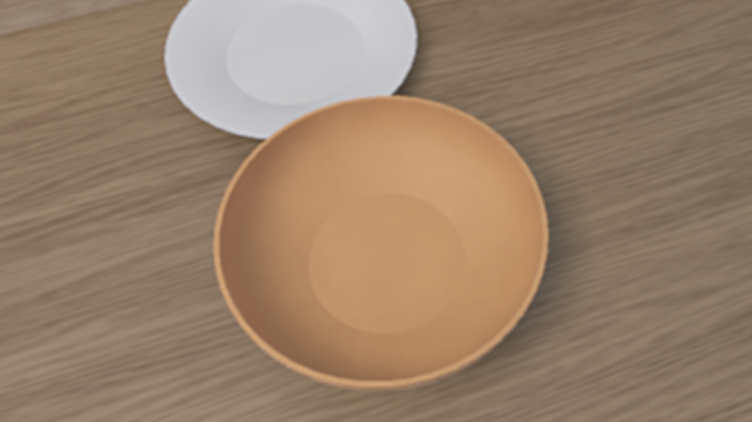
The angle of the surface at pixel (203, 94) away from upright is 77°.
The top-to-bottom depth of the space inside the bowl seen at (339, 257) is 4.2 cm.
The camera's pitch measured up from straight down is 32°.
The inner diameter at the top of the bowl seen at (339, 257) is 16.8 cm.
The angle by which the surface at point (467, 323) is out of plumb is 61°.
